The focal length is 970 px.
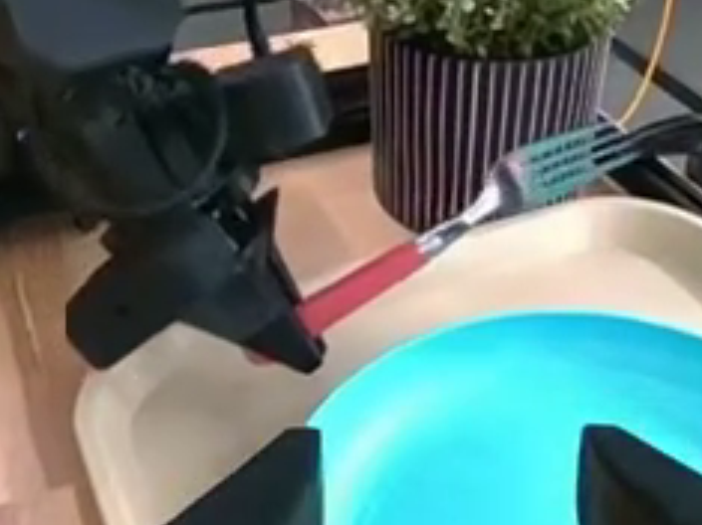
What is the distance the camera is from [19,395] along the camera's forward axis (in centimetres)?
46.1

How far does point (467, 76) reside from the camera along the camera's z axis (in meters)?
0.49

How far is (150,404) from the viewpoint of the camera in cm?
43.5

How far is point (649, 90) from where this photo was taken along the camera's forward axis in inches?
101.13

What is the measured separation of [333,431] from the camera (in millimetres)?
405

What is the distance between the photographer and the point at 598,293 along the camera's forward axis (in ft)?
1.68

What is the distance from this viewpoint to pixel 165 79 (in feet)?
1.15

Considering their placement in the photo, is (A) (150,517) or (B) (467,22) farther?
(B) (467,22)

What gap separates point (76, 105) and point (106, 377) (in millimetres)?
139

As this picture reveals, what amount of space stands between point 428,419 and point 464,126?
0.17 meters

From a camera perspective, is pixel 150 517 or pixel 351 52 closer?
pixel 150 517

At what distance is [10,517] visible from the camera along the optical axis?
0.40 metres

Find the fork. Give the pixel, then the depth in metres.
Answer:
(371, 281), 0.437 metres

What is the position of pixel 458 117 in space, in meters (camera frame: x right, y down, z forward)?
(0.057, -0.075, 0.510)

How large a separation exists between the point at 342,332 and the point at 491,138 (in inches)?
5.21

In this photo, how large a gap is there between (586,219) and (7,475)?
1.058 feet

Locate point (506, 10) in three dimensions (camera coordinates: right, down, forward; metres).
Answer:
(0.075, -0.121, 0.467)

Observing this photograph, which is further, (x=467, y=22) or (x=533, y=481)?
(x=467, y=22)
